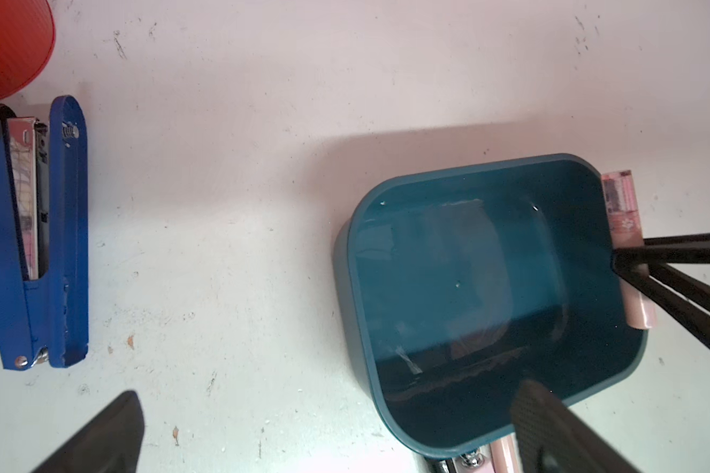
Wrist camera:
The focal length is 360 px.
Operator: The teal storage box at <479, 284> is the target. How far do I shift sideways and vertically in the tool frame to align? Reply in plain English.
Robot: Move 145 millimetres to the right and 110 millimetres down.
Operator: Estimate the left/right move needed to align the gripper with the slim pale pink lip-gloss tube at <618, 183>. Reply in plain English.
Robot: About 216 millimetres to the right, I think.
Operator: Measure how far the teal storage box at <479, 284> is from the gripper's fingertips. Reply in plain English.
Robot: 264 millimetres, roughly.
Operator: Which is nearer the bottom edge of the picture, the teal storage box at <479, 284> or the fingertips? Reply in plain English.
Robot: The fingertips are closer to the bottom edge than the teal storage box at <479, 284>.
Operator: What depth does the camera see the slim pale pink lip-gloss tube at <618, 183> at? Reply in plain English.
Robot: It's 254 millimetres away.
